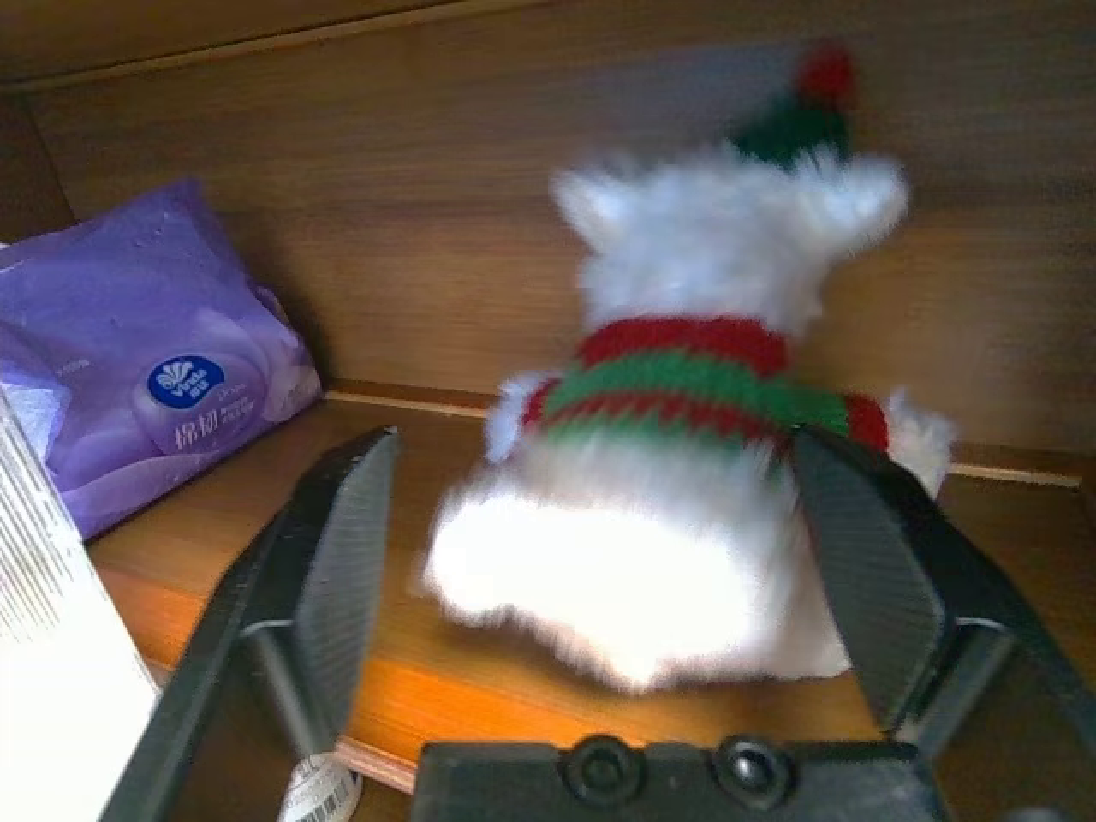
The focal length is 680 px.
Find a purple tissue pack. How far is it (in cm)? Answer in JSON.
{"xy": [146, 379], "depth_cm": 24.9}
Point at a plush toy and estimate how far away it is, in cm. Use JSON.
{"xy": [685, 446], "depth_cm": 12.1}
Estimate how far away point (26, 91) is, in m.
0.35
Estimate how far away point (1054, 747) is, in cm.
6.4
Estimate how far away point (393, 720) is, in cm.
13.6
